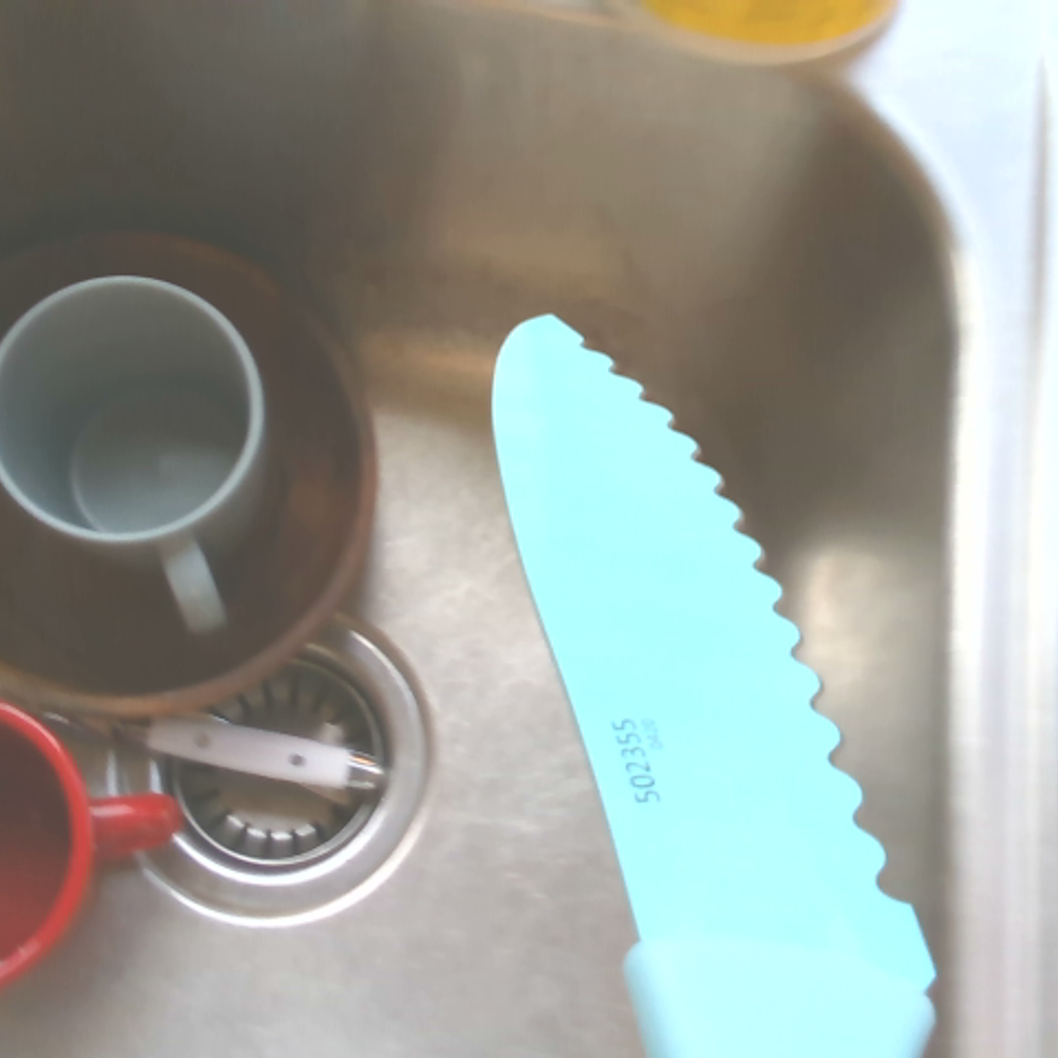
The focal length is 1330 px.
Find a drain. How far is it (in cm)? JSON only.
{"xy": [263, 812], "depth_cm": 50.5}
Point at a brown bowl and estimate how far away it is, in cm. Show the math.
Location: (104, 640)
Edge pixels: (119, 236), (119, 715)
Size in pixels = 715 − 236 = 479 px
Physical size ≈ 17.6 cm
Depth = focal length × physical size ÷ size in pixels = 1330 × 17.6 ÷ 479 = 48.9 cm
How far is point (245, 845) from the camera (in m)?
0.499
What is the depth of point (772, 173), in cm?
40.3
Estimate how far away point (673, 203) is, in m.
0.439
